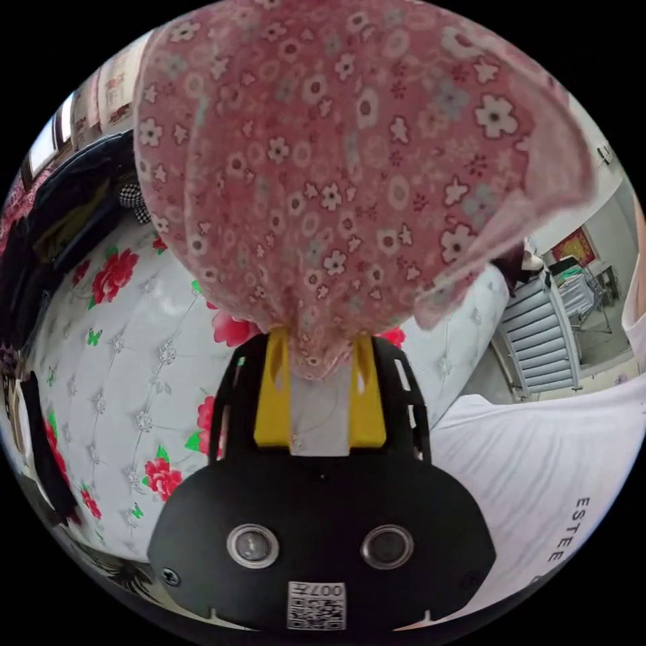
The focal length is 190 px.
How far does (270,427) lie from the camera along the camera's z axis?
64 millimetres

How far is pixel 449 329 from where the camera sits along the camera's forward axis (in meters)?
0.295

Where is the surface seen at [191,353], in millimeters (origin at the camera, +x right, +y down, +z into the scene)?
(-178, 34, 215)

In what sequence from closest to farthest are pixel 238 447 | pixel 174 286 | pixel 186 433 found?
pixel 238 447
pixel 186 433
pixel 174 286

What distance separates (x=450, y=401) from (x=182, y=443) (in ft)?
1.297

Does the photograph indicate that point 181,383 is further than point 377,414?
Yes

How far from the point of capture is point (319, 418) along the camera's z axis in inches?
8.53

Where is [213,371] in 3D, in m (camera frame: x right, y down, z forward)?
(-0.142, 0.055, 0.215)

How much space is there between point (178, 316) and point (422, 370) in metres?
0.371

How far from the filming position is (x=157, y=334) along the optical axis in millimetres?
212

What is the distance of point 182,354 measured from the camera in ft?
0.695

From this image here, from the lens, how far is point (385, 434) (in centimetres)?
6.3

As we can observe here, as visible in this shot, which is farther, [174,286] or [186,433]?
[174,286]

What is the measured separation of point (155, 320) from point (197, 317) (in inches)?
3.09

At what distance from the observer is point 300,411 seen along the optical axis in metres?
0.216

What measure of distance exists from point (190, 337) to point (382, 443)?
10.33 inches

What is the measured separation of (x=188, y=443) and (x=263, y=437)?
21.8cm

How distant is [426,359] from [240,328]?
0.907 ft

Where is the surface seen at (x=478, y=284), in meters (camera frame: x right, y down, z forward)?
(0.389, -0.110, 0.378)

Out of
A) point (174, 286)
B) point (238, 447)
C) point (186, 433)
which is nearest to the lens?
point (238, 447)

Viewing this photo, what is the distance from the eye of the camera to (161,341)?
211 millimetres

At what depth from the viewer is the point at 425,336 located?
28.0 centimetres
